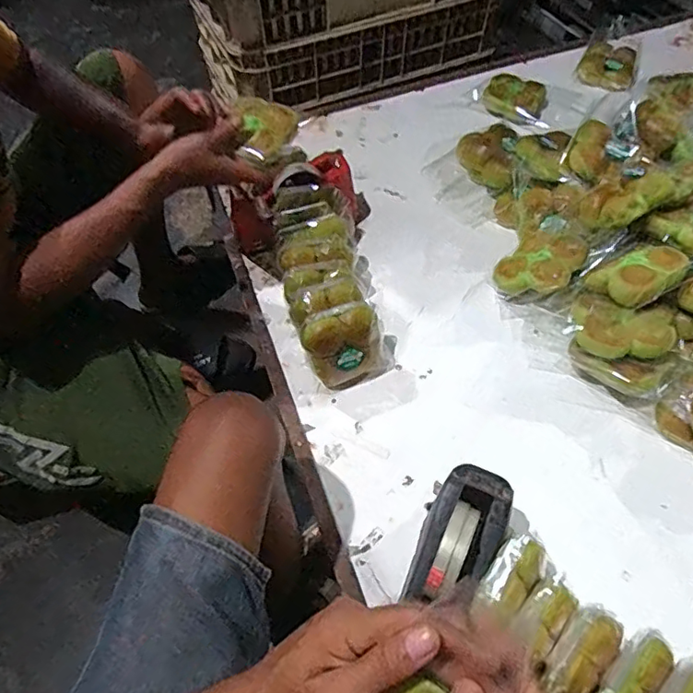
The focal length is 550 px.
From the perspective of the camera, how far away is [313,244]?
30.09 inches

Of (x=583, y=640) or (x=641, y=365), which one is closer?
(x=583, y=640)

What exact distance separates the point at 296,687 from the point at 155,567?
0.180 m

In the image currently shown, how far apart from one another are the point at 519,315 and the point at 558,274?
0.078 meters

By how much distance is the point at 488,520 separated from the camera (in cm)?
53.9

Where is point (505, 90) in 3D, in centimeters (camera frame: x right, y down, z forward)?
(29.5, -47.4, 101.9)

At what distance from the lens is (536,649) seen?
485mm

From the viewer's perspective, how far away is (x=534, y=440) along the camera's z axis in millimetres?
678

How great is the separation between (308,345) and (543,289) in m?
0.329

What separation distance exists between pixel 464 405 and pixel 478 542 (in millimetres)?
220

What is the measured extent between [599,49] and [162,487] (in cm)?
115.5

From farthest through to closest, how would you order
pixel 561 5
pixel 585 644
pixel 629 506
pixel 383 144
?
1. pixel 561 5
2. pixel 383 144
3. pixel 629 506
4. pixel 585 644

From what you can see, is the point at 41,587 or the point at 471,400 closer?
the point at 471,400

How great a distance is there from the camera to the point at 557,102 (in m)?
1.020

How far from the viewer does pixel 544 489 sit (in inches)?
25.42

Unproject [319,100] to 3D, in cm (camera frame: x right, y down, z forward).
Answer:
(-5.5, -49.7, 111.1)

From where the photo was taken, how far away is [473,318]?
791 mm

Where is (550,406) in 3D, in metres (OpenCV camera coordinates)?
(0.261, 0.077, 0.702)

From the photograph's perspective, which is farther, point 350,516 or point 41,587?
point 41,587

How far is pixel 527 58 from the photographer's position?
1.135 meters

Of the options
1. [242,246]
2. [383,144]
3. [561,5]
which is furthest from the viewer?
[561,5]

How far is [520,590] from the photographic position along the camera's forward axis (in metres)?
0.502

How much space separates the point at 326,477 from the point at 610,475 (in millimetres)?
338
